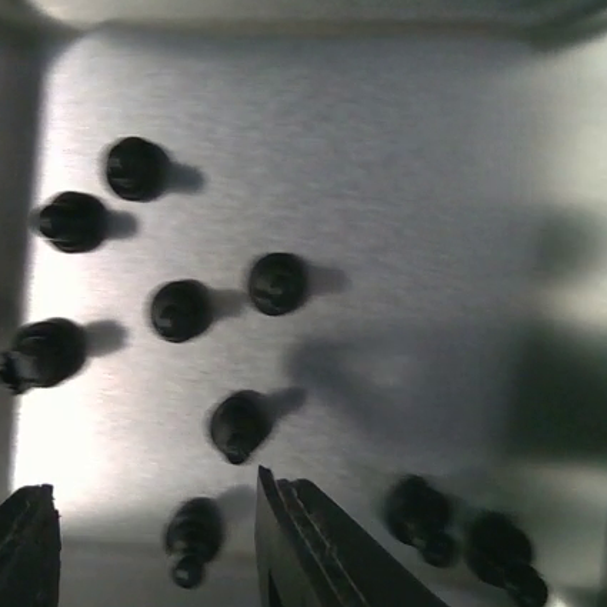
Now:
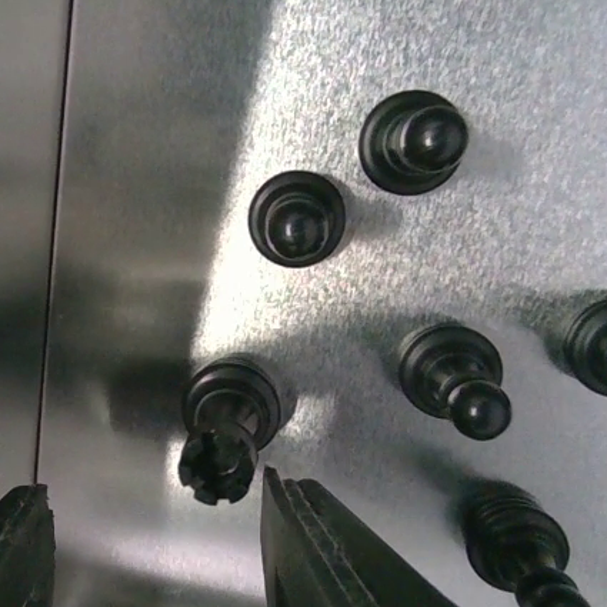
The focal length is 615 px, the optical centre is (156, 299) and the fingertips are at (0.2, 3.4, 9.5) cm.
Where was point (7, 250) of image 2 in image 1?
out of view
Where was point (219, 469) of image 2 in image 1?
[21, 376]
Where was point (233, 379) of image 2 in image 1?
[44, 331]
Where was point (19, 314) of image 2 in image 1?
out of view
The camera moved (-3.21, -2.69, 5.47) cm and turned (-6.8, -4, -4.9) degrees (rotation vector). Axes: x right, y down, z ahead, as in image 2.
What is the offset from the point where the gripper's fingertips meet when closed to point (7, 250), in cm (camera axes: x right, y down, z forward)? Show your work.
Same point in image 1: out of view, so can't triangulate
Depth by eye ≈ 9.6 cm
Right of the camera = (x - centre x) × depth / focal length = (7 - 156) × 9.6 / 615 = -2.3 cm
Down from the camera = (y - centre y) × depth / focal length = (250 - 299) × 9.6 / 615 = -0.8 cm
From the fingertips = (right, down, depth) - fingertips = (-2.3, -0.8, 9.6) - (0.2, 3.4, 9.5) = (-2.5, -4.2, 0.1) cm
Would closing now pinch that exact spot? no
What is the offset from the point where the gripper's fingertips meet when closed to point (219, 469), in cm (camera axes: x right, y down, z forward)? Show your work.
Same point in image 1: (21, 376)
Lens distortion: small
Corrected for the turn = (21, 376) rotated by (6.8, 4, 4.9) degrees = (63, 292)
Parallax in y = 292 - 469 = -177 px
Pixels from centre = 292 - 299 = -7 px
Depth = (focal length × move down - pixels from centre × move ahead) / parallax = (615 × (-2.69) - (-7) × 5.47) / (-177) = (-1654.35 - (-38.29)) / (-177) = -1616.06 / (-177) = 9.1 cm
Right of the camera = (x - centre x) × depth / focal length = (219 - 156) × 9.1 / 615 = 0.9 cm
Down from the camera = (y - centre y) × depth / focal length = (469 - 299) × 9.1 / 615 = 2.5 cm
From the fingertips = (right, down, depth) - fingertips = (0.9, 2.5, 9.1) - (0.2, 3.4, 9.5) = (0.7, -0.9, -0.4) cm
Would closing now pinch that exact spot? yes
